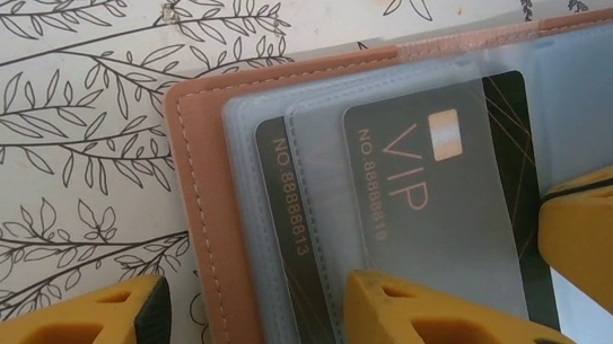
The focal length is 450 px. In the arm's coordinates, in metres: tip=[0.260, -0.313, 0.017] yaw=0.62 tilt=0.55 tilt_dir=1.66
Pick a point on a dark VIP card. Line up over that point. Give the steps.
Dark VIP card: at (432, 187)
Where the gripper would land: (255, 294)
Error right in the picture ≈ 0.042 m
Error up in the picture ≈ 0.021 m
Picture right, in the arm's axes = (cos(yaw), sin(yaw)) = (cos(0.62), sin(0.62)) = (0.814, 0.581)
Picture up, in the arm's axes = (-sin(yaw), cos(yaw)) = (-0.581, 0.814)
Move = error right × picture right + error up × picture up = 0.042 × (0.814, 0.581) + 0.021 × (-0.581, 0.814) = (0.022, 0.041) m
Target = tip + move = (0.260, -0.313) + (0.022, 0.041) = (0.282, -0.272) m
Distance to move = √(0.022² + 0.041²) = 0.047 m
Lined up already (within 0.02 m)? 0.047 ≥ 0.02, so no
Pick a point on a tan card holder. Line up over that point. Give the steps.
Tan card holder: at (198, 197)
Where the gripper would land: (255, 294)
Error right in the picture ≈ -0.011 m
Error up in the picture ≈ 0.020 m
Picture right, in the arm's axes = (cos(yaw), sin(yaw)) = (cos(0.62), sin(0.62)) = (0.814, 0.581)
Picture up, in the arm's axes = (-sin(yaw), cos(yaw)) = (-0.581, 0.814)
Move = error right × picture right + error up × picture up = -0.011 × (0.814, 0.581) + 0.020 × (-0.581, 0.814) = (-0.021, 0.010) m
Target = tip + move = (0.260, -0.313) + (-0.021, 0.010) = (0.239, -0.303) m
Distance to move = √((-0.021)² + 0.010²) = 0.023 m
Lined up already (within 0.02 m)? 0.023 ≥ 0.02, so no
